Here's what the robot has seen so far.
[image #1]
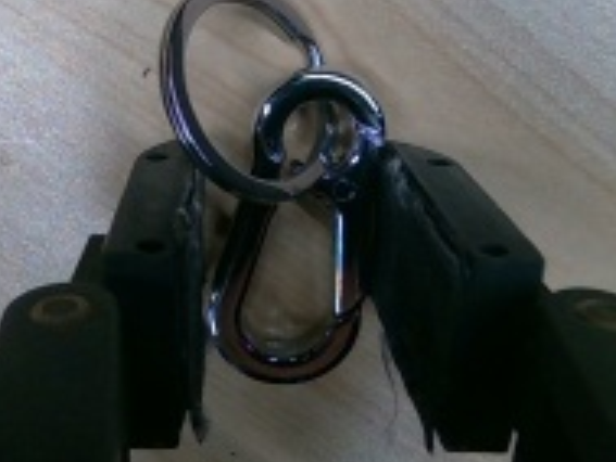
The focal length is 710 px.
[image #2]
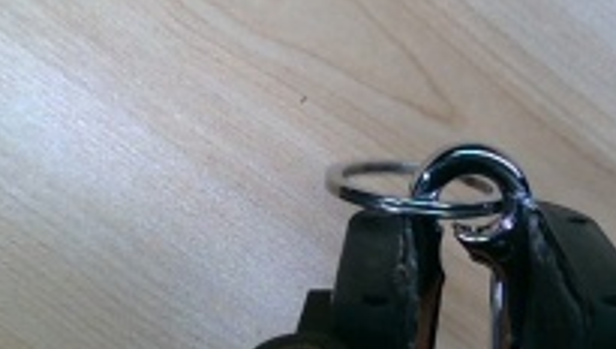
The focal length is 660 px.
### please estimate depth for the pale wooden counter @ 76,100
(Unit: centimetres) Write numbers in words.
sixteen centimetres

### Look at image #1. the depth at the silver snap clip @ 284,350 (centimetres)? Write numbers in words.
ten centimetres

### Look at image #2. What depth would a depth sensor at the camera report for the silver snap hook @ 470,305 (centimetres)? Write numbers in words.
fifteen centimetres

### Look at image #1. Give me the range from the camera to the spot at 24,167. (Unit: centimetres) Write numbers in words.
ten centimetres

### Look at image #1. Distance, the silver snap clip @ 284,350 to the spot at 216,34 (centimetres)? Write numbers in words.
five centimetres

